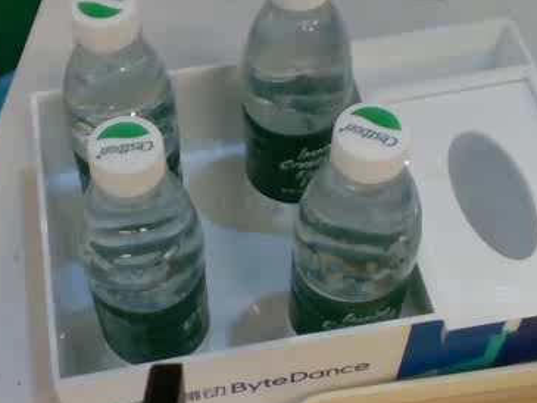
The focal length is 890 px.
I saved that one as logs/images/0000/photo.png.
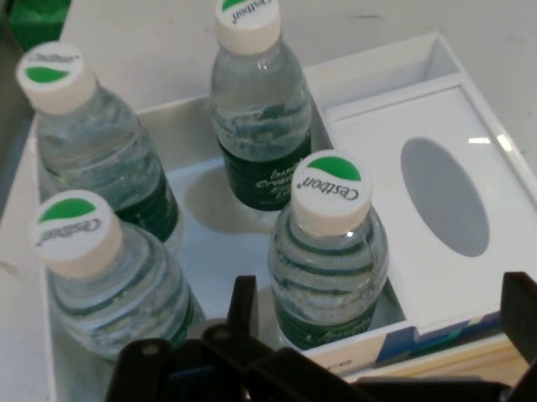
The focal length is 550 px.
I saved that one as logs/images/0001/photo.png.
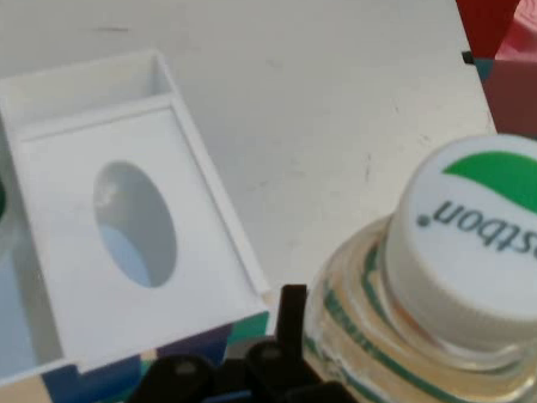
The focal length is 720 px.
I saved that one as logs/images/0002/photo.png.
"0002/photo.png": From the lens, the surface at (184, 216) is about 40.5 centimeters away.
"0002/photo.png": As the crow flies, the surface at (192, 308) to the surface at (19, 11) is 35.3 centimeters.
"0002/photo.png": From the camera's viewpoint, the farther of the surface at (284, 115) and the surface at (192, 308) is the surface at (284, 115).
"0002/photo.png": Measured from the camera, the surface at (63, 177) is 41.3 centimeters away.
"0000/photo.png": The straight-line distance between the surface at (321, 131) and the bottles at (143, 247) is 14.1 centimeters.
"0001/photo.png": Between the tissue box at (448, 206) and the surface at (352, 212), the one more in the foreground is the surface at (352, 212).
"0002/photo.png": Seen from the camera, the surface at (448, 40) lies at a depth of 62.0 centimeters.
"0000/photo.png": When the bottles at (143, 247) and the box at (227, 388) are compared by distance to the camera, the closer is the bottles.
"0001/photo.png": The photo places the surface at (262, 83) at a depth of 28.9 centimeters.
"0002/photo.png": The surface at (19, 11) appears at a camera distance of 60.0 centimeters.
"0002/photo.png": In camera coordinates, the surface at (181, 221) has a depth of 40.3 centimeters.
